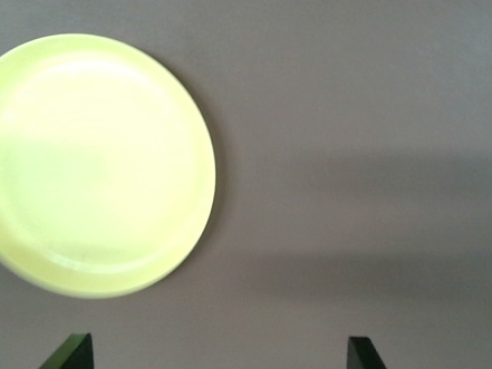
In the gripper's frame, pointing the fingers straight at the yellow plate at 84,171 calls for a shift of 11.0 cm left and 5.6 cm up.
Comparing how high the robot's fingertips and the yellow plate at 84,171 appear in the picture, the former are lower.
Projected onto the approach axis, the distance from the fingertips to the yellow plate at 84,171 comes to 15.6 cm.
